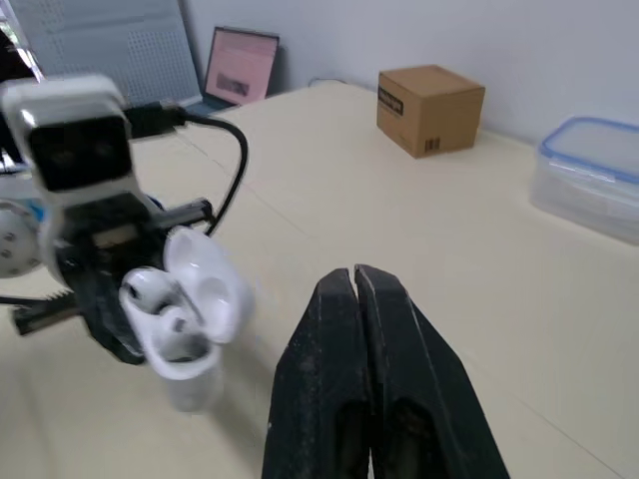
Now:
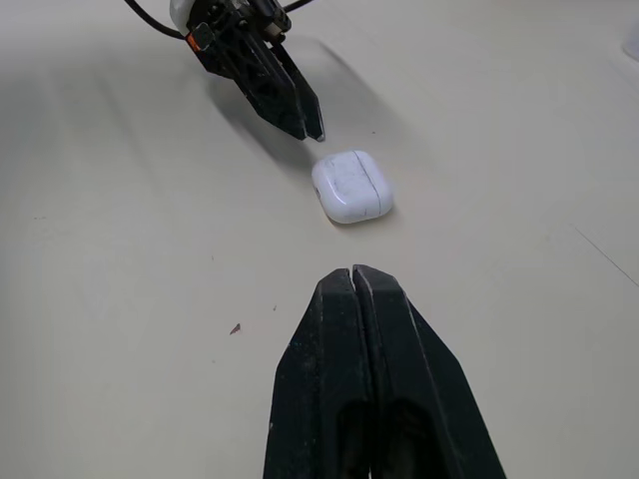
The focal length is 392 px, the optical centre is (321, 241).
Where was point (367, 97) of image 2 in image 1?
hidden
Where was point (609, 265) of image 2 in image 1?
[571, 435]
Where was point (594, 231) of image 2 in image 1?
[547, 398]
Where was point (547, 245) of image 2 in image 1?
[510, 427]
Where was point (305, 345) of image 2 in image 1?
on the gripper
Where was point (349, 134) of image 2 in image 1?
hidden
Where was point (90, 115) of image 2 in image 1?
[73, 384]
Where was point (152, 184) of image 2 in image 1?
[137, 449]
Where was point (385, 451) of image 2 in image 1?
on the gripper
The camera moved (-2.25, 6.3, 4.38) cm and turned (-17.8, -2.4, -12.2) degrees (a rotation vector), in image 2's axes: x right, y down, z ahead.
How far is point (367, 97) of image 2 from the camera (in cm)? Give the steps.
In image 1: hidden, so can't triangulate
Depth by eye ~ 31.5 cm
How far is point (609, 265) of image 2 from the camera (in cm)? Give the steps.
In image 1: (571, 435)
Lens distortion: small
With the camera's turn undone = (571, 435) rotated by (17.8, 2.4, 12.2) degrees = (534, 347)
Disparity in y = 347 - 265 = 82 px
Pixels from centre = 347 - 241 = 106 px
Depth = (focal length * move down - pixels from centre * move ahead) / disparity = (392 * 6.3 - 106 * 4.38) / 82 = (2469.6 - 464.28) / 82 = 2005.32 / 82 = 24.5 cm
